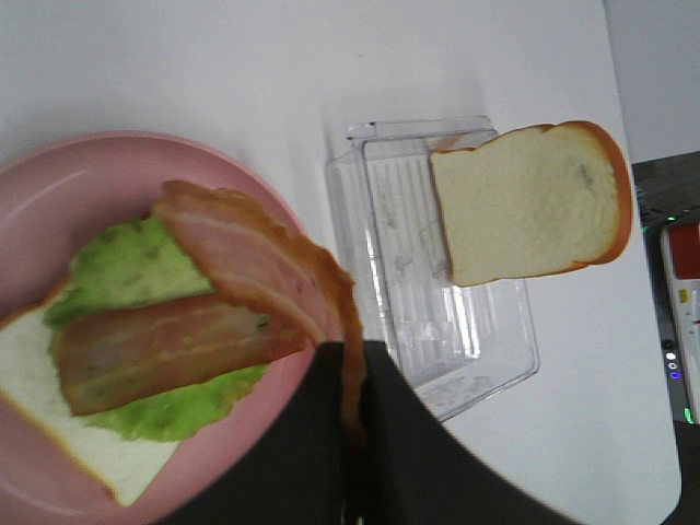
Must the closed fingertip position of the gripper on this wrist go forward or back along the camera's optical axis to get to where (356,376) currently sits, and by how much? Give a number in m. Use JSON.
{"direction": "back", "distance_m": 0.019}

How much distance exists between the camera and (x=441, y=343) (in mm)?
416

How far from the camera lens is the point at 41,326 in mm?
247

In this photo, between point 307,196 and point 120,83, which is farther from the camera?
point 307,196

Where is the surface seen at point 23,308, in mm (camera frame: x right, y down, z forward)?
(-150, 33, 253)

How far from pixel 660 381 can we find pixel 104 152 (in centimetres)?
60.0

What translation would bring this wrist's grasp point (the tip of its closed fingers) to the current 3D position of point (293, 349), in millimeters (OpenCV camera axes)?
(-31, 31, 185)

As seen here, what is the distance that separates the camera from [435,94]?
43.7cm

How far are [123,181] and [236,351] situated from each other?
10.9 cm

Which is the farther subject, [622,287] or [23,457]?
[622,287]

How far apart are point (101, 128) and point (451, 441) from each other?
10.80 inches

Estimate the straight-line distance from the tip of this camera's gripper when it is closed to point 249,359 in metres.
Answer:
0.18

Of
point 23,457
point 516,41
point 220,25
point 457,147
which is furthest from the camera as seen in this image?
point 516,41

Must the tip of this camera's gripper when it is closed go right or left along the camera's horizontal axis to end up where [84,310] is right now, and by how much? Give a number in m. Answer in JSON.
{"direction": "left", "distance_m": 0.123}

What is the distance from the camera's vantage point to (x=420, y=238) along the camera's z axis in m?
0.41

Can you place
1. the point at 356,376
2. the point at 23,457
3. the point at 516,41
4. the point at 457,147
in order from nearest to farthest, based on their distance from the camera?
the point at 356,376 < the point at 23,457 < the point at 457,147 < the point at 516,41

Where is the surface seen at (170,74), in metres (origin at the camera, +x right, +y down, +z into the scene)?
(-0.103, -0.095, 0.316)

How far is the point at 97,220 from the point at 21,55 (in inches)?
3.54

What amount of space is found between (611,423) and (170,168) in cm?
48.5

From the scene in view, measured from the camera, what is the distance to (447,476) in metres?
0.07

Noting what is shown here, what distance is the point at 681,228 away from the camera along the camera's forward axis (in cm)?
144.2

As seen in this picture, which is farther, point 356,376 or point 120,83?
point 120,83

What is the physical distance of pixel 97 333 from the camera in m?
0.25

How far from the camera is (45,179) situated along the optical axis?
26.4cm

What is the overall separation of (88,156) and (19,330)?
0.286 ft

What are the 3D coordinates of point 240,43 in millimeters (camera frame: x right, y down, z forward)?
(-68, -124, 343)

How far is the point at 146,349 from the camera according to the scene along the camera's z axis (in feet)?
0.87
